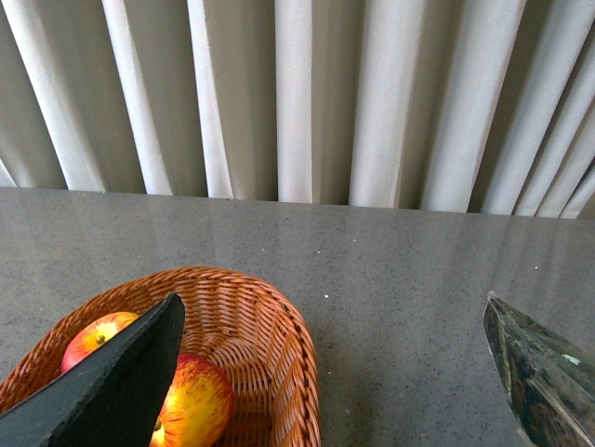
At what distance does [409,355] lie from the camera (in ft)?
1.291

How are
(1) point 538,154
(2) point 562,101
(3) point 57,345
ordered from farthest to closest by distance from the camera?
1. (1) point 538,154
2. (2) point 562,101
3. (3) point 57,345

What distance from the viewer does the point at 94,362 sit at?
71 millimetres

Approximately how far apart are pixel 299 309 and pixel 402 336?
122mm

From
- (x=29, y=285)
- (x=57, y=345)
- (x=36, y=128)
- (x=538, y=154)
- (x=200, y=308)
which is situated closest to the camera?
(x=57, y=345)

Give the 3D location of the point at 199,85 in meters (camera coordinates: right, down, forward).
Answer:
(-0.152, -0.223, 0.576)

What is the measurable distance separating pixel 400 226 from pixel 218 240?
297 mm

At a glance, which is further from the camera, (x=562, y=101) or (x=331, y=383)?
(x=562, y=101)

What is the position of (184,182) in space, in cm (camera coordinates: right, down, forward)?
(-21.7, -8.8, 71.4)

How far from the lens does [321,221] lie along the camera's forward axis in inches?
24.88

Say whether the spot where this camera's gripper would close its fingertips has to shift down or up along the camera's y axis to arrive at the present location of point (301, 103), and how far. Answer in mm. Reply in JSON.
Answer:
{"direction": "up", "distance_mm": 217}

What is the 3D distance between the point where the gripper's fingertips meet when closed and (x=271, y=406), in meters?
0.255

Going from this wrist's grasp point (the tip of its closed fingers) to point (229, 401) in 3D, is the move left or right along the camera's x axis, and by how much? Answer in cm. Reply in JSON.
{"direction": "left", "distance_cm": 6.2}

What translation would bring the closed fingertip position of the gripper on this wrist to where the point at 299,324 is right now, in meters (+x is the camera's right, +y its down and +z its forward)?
(-0.007, 0.063, 0.225)

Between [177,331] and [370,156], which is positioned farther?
[370,156]

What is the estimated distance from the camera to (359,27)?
1.822 feet

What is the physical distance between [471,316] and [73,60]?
70.5cm

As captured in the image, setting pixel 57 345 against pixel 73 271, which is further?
pixel 73 271

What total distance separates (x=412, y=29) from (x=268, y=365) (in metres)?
0.475

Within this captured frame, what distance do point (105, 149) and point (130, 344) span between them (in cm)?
71.8

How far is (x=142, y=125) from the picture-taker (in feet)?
2.050

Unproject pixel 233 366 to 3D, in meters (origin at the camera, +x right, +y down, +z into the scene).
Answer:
(-0.062, 0.134, 0.361)

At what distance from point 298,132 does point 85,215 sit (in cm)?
39.9

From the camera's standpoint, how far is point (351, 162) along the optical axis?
68.2cm

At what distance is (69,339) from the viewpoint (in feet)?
1.094

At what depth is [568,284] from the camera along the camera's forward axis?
0.494 m

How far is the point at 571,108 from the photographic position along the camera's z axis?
0.544m
